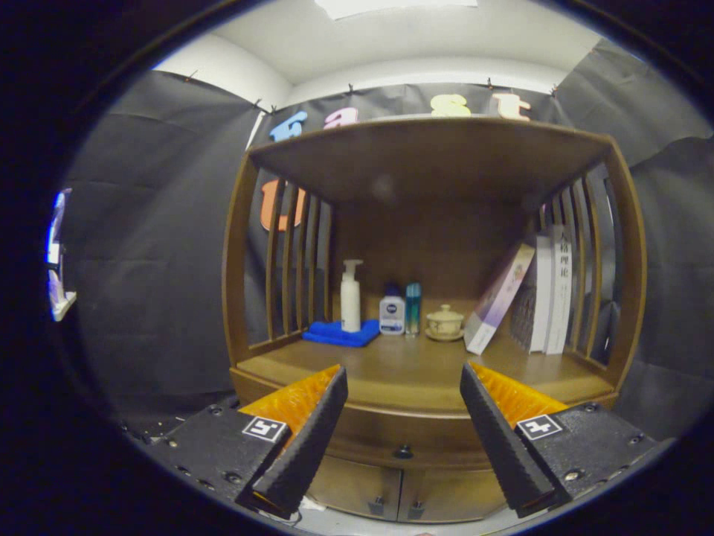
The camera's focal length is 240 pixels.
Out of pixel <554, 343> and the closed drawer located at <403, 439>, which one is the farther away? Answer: pixel <554, 343>
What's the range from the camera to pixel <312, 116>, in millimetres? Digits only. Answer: 1125
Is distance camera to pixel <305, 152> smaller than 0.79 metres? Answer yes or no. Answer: Yes.
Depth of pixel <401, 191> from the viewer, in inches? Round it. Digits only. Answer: 19
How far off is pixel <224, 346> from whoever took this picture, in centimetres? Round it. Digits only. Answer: 97
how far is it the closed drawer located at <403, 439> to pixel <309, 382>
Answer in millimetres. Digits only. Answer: 175
